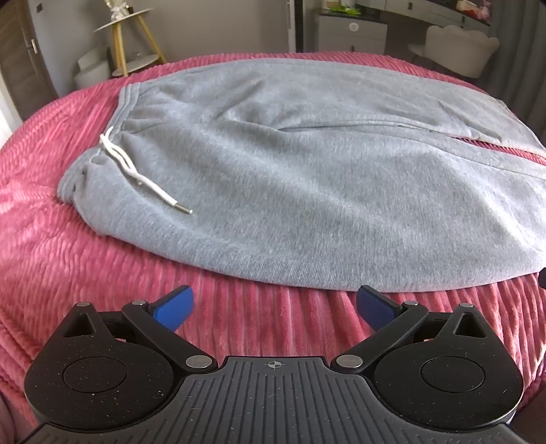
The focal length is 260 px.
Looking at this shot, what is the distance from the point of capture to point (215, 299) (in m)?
0.196

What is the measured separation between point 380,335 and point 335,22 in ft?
5.137

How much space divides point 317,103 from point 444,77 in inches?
19.18

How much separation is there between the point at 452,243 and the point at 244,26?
75.19 inches

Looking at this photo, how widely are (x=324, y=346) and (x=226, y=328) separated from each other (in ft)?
0.245

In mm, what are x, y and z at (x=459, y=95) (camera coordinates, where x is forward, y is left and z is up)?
(428, -424, 313)

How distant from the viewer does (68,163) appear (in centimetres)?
31.9

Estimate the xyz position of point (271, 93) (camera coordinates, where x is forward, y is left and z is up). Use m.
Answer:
(0.363, 0.012, 0.212)

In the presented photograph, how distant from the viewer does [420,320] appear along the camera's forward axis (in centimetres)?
8.0

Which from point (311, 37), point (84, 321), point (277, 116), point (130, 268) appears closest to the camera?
point (84, 321)

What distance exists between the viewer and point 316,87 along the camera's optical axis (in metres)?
0.384

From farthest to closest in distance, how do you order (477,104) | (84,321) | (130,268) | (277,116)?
1. (477,104)
2. (277,116)
3. (130,268)
4. (84,321)

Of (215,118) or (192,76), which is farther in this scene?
(192,76)

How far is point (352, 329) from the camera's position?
0.584 ft

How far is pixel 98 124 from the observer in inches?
15.29

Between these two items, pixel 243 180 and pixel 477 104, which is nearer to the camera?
pixel 243 180

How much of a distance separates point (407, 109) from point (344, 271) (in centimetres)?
32.5

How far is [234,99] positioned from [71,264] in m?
0.328

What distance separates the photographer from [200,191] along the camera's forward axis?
0.840 feet

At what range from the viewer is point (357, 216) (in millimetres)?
235

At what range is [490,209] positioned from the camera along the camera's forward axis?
240 millimetres

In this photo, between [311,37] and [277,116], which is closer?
[277,116]

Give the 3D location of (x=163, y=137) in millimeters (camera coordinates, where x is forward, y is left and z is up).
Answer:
(295, 149, 119)
